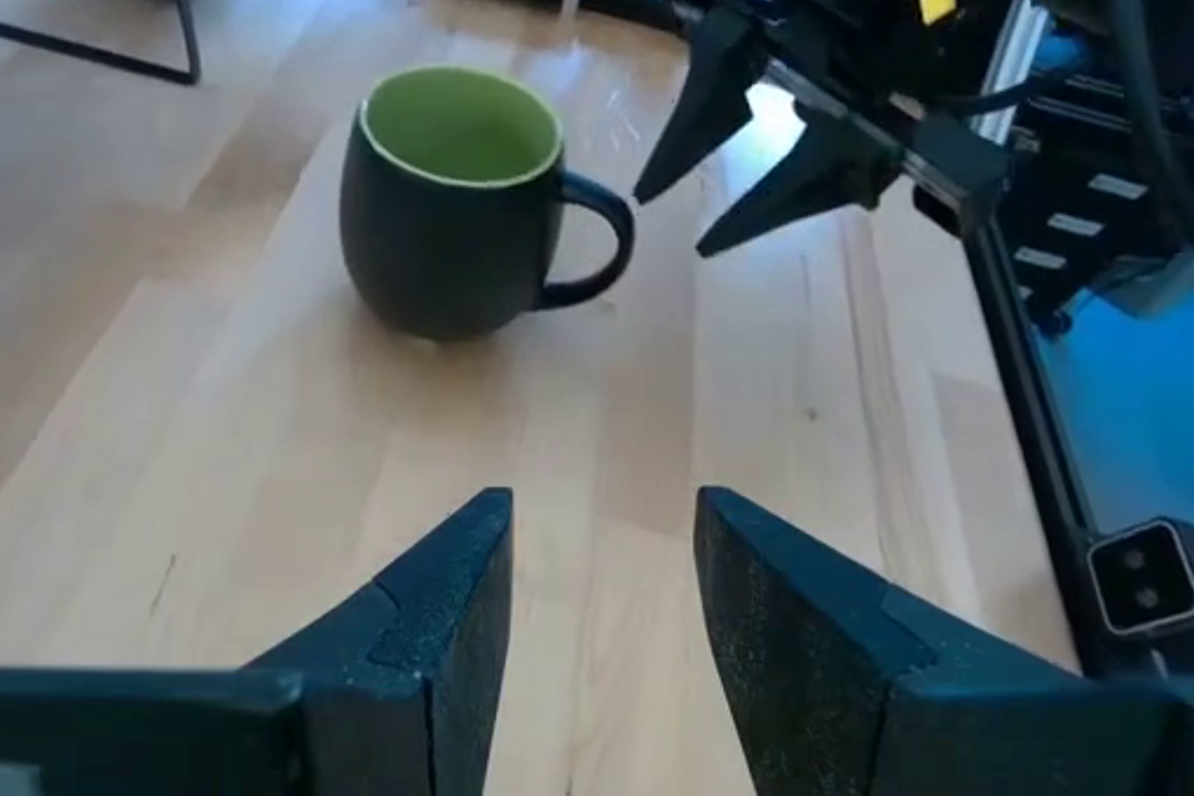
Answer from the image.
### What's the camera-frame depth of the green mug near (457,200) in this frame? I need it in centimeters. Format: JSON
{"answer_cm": 29.2}

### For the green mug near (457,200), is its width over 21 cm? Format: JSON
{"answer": false}

